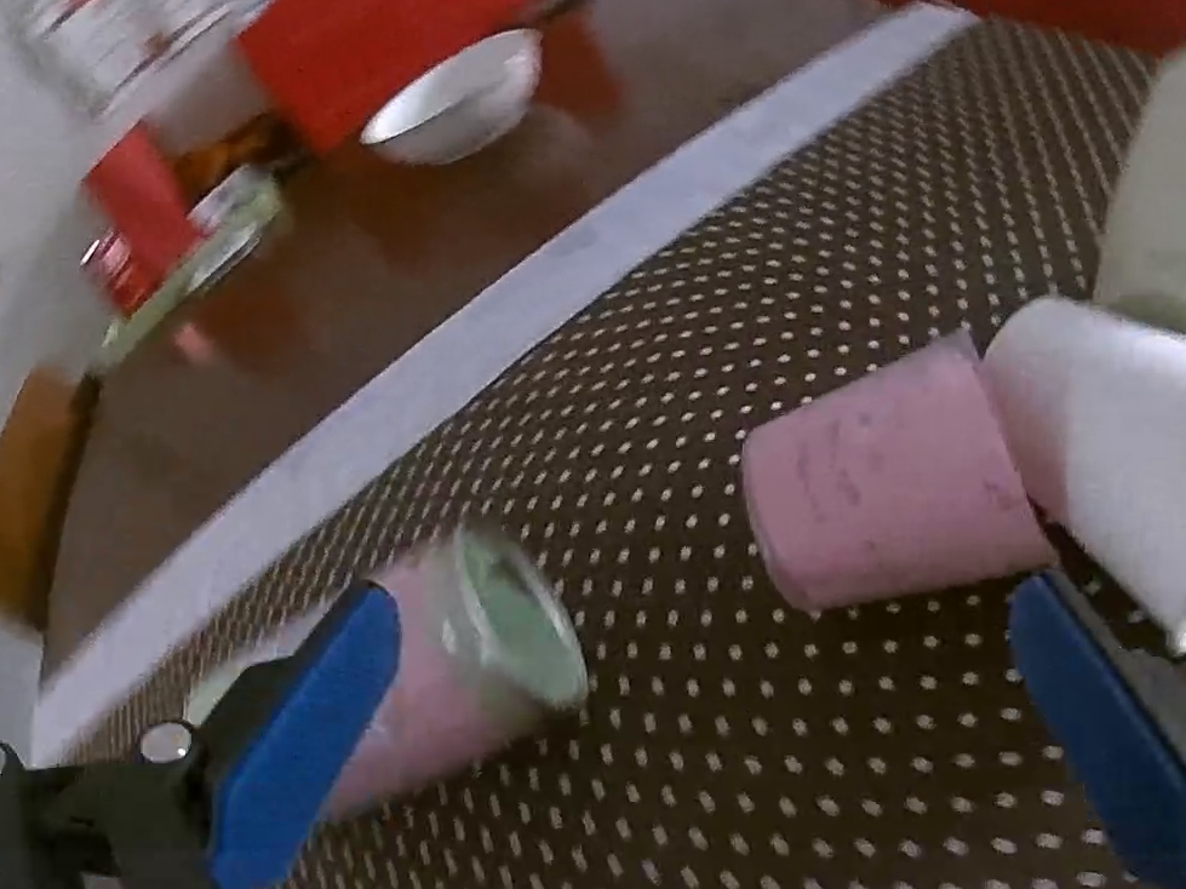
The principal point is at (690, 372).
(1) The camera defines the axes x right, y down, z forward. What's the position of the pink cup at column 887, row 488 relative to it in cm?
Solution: (4.6, 2.9, 18.0)
